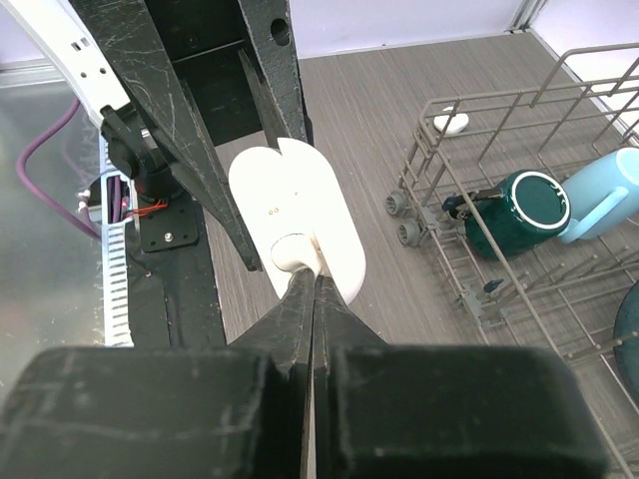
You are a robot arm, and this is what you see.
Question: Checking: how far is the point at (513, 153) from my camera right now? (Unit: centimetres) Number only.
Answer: 61.0

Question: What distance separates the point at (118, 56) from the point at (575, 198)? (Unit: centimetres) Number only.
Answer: 51.8

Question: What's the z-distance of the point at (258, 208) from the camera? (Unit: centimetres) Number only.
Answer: 14.3

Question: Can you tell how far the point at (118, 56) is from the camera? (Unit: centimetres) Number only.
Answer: 13.1

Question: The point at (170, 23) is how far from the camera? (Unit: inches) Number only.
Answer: 5.9

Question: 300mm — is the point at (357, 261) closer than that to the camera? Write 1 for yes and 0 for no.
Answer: 1

